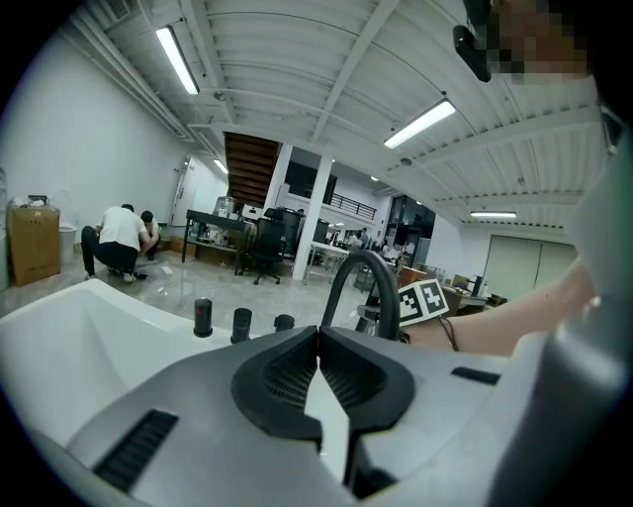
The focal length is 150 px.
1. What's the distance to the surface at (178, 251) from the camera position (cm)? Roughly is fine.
about 244cm
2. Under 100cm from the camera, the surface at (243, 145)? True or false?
false
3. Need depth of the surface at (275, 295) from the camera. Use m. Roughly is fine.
about 2.05m
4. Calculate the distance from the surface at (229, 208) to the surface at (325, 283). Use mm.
about 3049mm
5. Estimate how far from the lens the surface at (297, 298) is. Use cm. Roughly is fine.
about 215cm
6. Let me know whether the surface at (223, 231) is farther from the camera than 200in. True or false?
false
